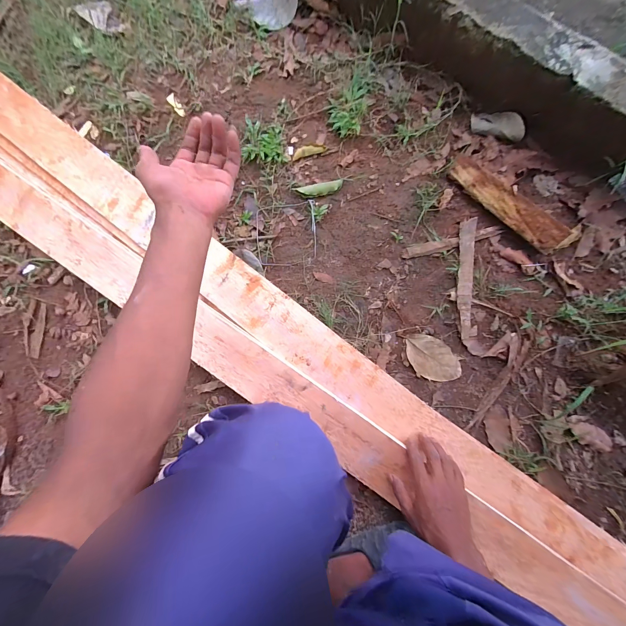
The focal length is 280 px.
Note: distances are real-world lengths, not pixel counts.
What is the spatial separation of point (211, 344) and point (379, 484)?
0.398m

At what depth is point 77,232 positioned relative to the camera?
1.833 feet

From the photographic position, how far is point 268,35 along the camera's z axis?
2.058 ft

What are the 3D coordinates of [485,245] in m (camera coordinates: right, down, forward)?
(0.352, -0.138, 0.578)

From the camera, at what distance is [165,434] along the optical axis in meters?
0.267

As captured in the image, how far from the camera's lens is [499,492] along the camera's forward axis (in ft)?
1.677

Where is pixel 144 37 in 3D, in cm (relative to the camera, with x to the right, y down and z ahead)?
(-37.5, -61.6, 63.4)

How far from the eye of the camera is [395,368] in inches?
22.11

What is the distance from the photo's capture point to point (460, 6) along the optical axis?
501 mm

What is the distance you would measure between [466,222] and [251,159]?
18.18 inches

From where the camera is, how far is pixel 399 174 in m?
0.602

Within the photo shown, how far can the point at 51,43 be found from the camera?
0.647 metres

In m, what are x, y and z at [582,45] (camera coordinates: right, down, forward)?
(0.465, -0.463, 0.490)

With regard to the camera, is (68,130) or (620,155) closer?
(620,155)

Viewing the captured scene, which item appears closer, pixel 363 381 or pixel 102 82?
pixel 363 381

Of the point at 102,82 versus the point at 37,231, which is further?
the point at 102,82

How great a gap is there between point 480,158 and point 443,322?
1.152ft

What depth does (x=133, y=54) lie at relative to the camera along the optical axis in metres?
0.634

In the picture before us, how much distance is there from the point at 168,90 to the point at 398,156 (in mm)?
530

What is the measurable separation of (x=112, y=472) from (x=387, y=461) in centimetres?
43.3

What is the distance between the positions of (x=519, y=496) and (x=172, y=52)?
45.05 inches
